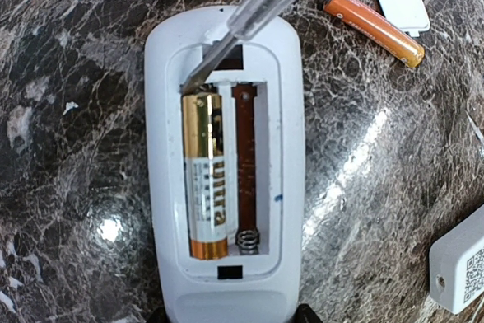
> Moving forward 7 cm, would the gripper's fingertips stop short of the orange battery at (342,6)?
Nope.
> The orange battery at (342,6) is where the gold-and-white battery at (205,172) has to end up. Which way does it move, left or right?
right
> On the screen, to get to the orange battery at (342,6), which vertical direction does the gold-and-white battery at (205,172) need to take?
up
